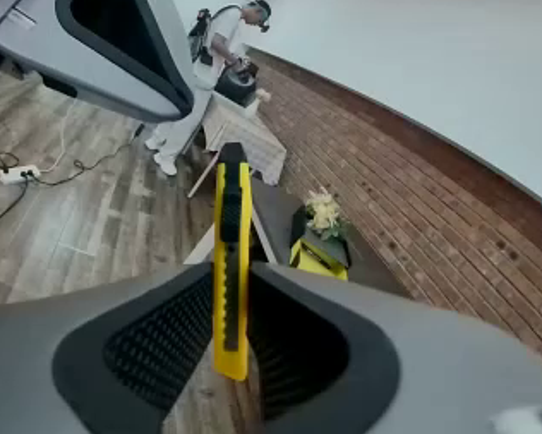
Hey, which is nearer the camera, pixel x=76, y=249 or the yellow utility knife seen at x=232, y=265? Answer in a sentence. Between pixel x=76, y=249 and the yellow utility knife seen at x=232, y=265, the lens is nearest to the yellow utility knife seen at x=232, y=265.
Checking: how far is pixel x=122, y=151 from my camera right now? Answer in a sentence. Pixel x=122, y=151 appears at a camera distance of 1.86m.
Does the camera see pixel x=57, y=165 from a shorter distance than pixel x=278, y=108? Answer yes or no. Yes.
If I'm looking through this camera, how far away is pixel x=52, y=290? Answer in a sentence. Pixel x=52, y=290 has a depth from the camera of 0.90m.
